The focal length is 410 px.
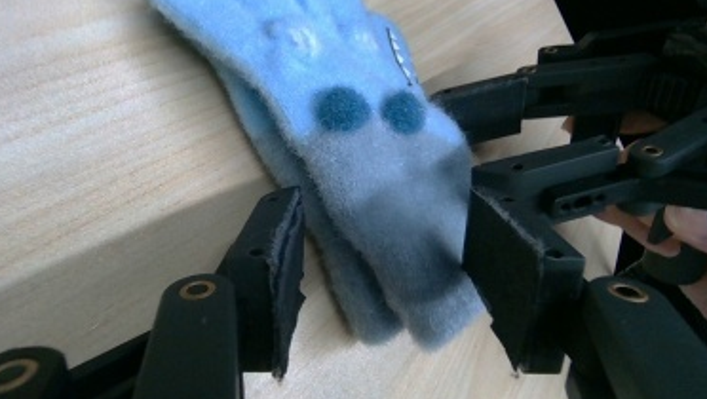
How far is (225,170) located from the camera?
107mm

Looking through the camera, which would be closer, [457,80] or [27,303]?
[27,303]

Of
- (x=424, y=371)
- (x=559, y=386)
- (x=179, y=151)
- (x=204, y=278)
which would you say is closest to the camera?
(x=204, y=278)

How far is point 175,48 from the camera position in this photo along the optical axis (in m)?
0.105

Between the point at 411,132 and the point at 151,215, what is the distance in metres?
0.069

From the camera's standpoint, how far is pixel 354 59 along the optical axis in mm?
113

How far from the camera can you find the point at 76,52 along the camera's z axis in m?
0.089

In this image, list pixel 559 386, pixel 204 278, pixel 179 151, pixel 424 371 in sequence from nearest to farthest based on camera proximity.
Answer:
pixel 204 278 → pixel 179 151 → pixel 424 371 → pixel 559 386

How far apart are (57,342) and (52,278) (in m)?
0.012

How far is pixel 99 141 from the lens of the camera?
8.8 cm

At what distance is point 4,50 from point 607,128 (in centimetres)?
19.6

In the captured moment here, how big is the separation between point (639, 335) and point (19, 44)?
0.392 ft

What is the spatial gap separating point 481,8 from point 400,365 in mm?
213

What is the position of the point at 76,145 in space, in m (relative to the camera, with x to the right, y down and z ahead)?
(-0.058, -0.011, 0.085)

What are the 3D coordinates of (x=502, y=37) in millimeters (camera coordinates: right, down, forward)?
(94, -102, 257)

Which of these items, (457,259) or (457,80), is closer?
(457,259)

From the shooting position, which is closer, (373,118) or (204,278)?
(204,278)

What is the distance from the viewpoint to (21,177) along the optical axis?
7.8 cm

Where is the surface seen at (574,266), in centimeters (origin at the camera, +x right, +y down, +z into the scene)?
(3.5, 1.1, 6.5)

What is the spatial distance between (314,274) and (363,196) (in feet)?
0.093

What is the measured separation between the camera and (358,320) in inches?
4.45

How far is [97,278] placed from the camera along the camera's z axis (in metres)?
0.082

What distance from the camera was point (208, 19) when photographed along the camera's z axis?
9.7 cm
